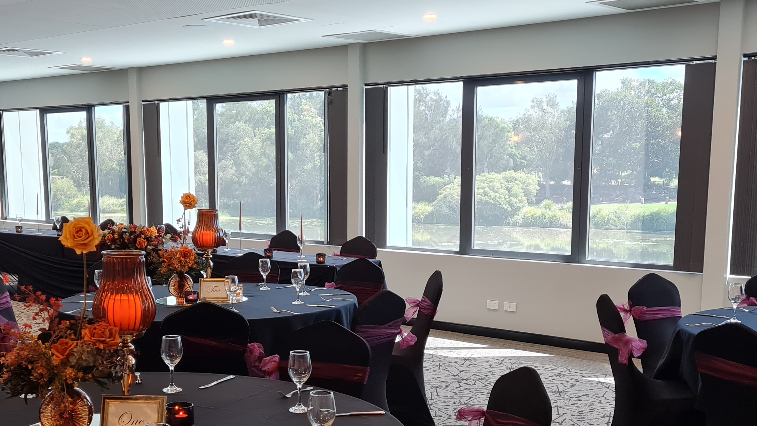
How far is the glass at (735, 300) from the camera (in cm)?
499.0
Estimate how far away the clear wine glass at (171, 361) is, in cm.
350.5
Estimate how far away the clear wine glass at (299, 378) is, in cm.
327.4
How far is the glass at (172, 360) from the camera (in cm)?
350.5
